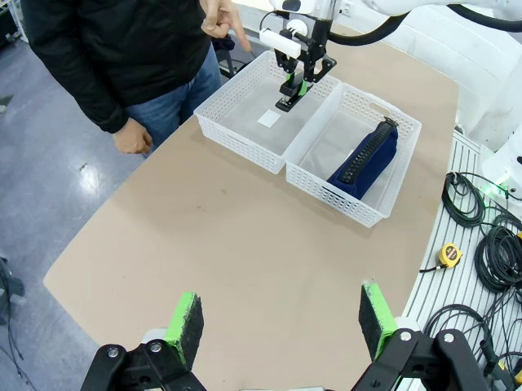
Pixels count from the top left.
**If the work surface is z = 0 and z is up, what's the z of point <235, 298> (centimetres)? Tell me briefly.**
Relative to the work surface, the height of point <235, 298> is 0.0 centimeters.

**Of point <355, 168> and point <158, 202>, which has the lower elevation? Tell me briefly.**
The one that's lower is point <158, 202>.

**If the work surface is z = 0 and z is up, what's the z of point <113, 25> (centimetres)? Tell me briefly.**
Relative to the work surface, the height of point <113, 25> is 24.4 centimeters.

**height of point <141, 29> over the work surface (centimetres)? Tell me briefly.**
Measured up from the work surface, point <141, 29> is at 20.9 centimeters.

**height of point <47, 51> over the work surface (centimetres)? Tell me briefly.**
Relative to the work surface, the height of point <47, 51> is 25.3 centimeters.

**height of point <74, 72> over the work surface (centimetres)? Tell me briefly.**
Point <74, 72> is 18.2 centimeters above the work surface.

